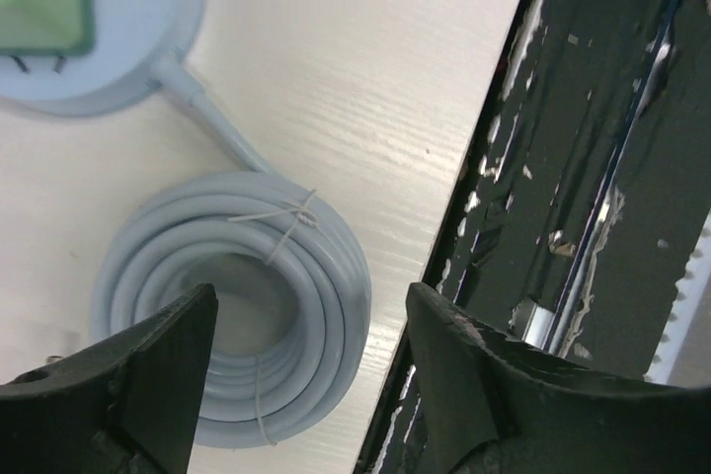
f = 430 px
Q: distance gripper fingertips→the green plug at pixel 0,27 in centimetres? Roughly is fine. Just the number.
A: 12
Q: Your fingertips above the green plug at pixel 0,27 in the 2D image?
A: no
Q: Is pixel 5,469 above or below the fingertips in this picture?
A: below
